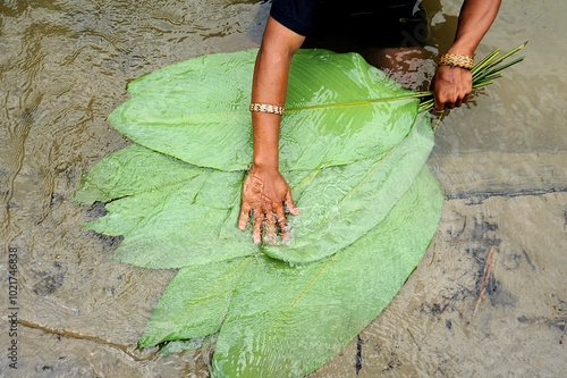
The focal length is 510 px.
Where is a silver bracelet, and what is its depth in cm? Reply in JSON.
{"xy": [267, 108], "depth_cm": 93.3}
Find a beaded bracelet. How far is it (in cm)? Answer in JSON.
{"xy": [456, 60], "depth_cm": 104.3}
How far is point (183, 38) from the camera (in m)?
1.239
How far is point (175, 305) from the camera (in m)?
0.940
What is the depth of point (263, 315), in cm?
91.9
